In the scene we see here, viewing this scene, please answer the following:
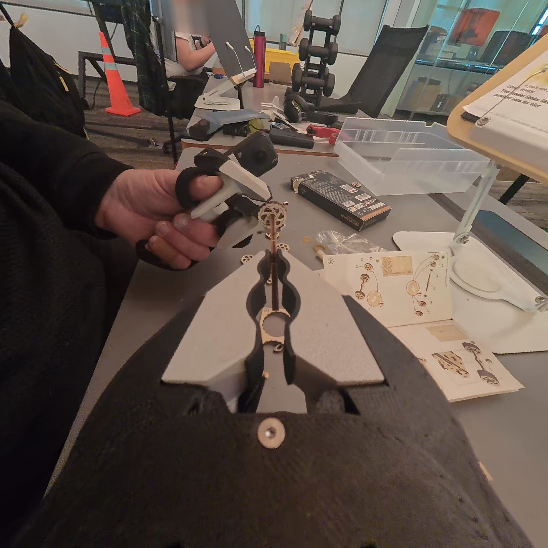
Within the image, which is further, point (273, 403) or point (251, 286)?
point (273, 403)

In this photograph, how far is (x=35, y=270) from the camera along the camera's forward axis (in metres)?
0.176

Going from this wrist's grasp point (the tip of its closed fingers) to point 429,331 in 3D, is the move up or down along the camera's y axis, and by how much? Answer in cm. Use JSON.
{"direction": "down", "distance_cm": 8.0}

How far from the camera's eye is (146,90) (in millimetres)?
1761

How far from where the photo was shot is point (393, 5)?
3549mm

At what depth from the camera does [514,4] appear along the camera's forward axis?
345.2cm

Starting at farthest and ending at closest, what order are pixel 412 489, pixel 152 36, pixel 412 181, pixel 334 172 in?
pixel 152 36
pixel 334 172
pixel 412 181
pixel 412 489

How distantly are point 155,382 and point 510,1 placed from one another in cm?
637.8

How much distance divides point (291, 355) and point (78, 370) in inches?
8.57

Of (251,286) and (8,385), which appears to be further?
(8,385)

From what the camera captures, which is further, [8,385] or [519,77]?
[519,77]

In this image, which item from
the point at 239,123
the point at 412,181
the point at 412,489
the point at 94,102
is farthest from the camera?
the point at 94,102

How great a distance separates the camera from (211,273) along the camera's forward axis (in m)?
0.298

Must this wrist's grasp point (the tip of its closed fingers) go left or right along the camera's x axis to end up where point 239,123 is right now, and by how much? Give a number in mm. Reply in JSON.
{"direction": "left", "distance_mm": 101}

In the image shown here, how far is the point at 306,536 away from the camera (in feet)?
0.122

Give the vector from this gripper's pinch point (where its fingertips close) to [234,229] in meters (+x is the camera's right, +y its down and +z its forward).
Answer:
(-0.039, -0.029, 0.074)

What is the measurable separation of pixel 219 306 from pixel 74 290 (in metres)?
0.195

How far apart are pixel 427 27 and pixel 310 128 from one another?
39.08 inches

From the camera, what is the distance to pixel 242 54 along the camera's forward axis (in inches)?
32.97

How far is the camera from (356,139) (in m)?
0.601

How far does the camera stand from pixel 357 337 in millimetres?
77

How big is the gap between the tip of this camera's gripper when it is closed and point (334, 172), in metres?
0.505

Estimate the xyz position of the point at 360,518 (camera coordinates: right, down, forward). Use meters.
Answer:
(0.015, 0.041, 0.039)

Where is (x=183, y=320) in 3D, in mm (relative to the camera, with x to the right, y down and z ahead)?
(-32, 17, 83)

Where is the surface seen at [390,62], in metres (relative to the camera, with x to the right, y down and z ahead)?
(0.619, -1.119, 1.218)

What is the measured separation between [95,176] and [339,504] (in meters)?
0.299

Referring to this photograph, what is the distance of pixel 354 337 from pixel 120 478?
0.220ft
